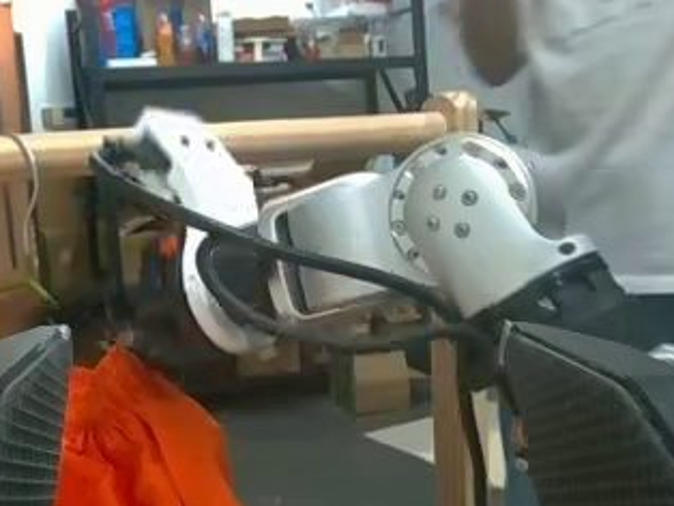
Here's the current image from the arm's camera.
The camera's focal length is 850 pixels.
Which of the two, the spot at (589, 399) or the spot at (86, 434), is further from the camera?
The spot at (86, 434) is the farther one.
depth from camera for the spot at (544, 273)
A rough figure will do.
Roughly 33cm from the viewpoint.
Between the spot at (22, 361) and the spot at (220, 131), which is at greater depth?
I think the spot at (220, 131).
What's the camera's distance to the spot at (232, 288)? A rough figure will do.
Roughly 36cm from the viewpoint.
